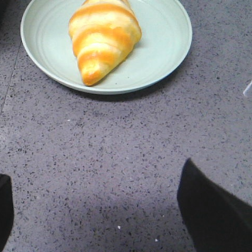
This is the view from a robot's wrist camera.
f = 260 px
<question>If I wanted my jaws lined up with the pale green plate at (161, 50), how far would I slide sideways?
a) 8.2 cm to the right
b) 8.2 cm to the left</question>
<answer>a</answer>
<question>on the wrist cam picture how far up or down is the pale green plate at (161, 50) from where the fingers aim
a) 4.0 cm up
b) 4.0 cm down</question>
<answer>a</answer>
<question>What forward advance puts the fingertips level with the pale green plate at (161, 50)?
a) 60.2 cm
b) 36.4 cm
c) 99.5 cm
d) 22.0 cm</question>
<answer>d</answer>
